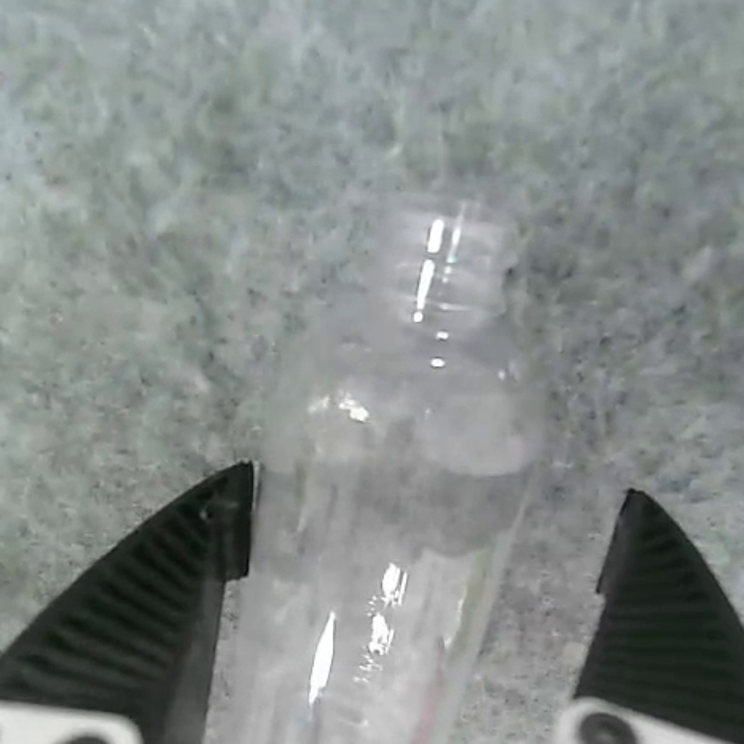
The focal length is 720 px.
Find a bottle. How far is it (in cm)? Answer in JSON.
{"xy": [403, 430], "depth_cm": 12.6}
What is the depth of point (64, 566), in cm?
15.4
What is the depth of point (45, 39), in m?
0.112
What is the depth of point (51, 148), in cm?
11.8
